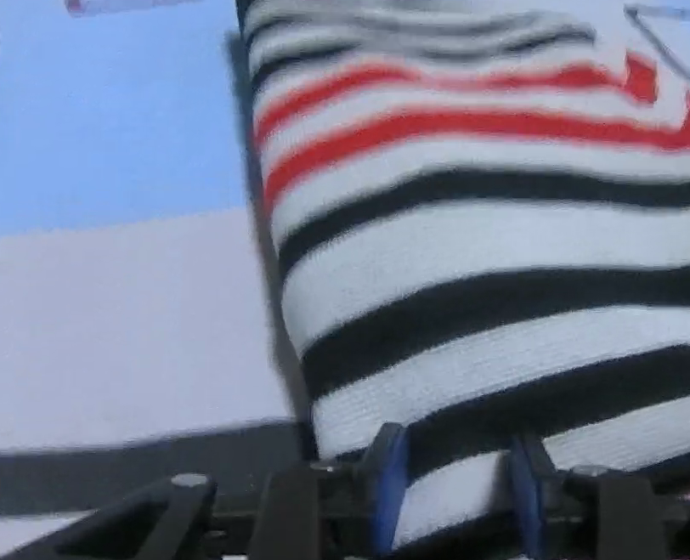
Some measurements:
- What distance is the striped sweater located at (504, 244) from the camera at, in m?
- roughly 0.200 m
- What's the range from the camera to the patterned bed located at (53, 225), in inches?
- roughly 9.9 in
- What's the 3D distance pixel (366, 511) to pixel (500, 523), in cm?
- roughly 5.8 cm
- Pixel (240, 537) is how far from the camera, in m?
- roughly 0.096 m
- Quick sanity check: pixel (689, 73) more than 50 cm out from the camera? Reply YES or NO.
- NO
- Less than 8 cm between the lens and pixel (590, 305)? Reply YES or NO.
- NO
